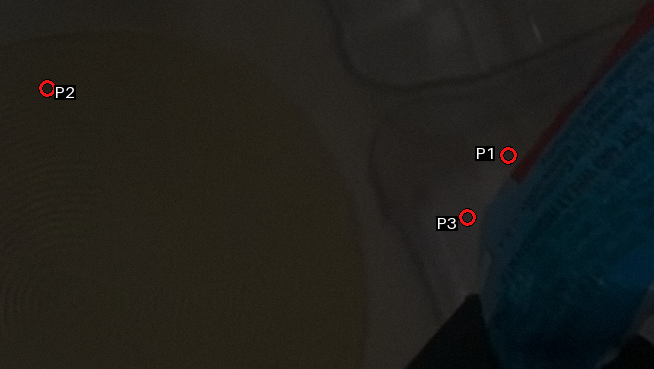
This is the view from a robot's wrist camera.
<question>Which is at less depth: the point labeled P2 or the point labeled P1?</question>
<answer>the point labeled P1</answer>
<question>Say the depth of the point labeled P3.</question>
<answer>39.6cm</answer>
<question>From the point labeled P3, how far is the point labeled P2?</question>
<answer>28.8cm</answer>
